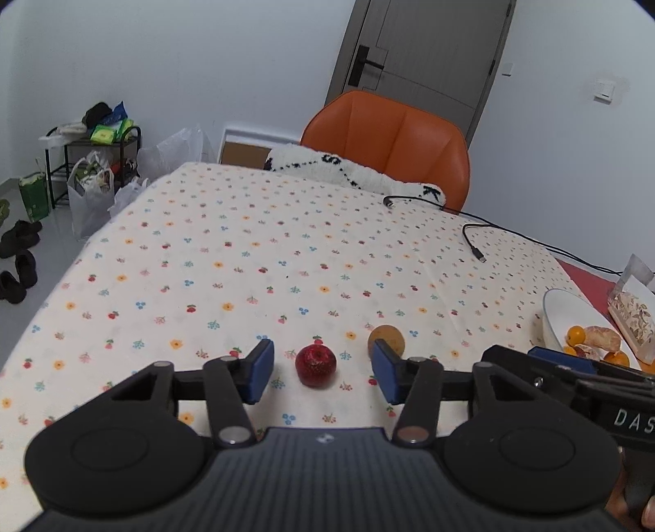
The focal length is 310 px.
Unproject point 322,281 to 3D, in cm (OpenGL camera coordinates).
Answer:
(-0.2, -0.6, -25.5)

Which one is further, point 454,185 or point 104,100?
point 104,100

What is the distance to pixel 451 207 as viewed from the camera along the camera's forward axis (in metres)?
0.728

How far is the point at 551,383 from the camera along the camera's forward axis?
0.323 feet

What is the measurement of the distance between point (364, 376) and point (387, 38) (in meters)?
1.639

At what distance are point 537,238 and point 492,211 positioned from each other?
34.6 centimetres

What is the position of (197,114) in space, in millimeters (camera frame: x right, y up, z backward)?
(-681, 846, -1361)

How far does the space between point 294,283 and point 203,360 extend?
0.101m

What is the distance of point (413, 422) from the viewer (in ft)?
0.213

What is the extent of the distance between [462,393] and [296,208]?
299 millimetres

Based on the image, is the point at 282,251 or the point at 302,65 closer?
the point at 282,251

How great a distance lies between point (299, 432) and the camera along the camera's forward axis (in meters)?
0.060

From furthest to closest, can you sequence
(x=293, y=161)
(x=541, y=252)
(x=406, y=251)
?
(x=293, y=161) > (x=541, y=252) > (x=406, y=251)

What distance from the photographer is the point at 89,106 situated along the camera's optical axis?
3.867 feet

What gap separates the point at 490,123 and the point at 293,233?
5.343 feet

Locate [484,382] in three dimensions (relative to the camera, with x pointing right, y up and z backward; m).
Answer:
(0.049, -0.033, -0.081)

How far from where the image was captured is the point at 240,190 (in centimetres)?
36.0

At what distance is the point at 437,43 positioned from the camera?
1201 mm

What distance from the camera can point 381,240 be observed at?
341mm

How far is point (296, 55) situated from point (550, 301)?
1.535 metres

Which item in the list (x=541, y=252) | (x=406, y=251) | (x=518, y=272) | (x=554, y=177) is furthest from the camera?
(x=554, y=177)

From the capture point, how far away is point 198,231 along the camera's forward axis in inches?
10.48

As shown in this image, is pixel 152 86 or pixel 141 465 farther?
pixel 152 86
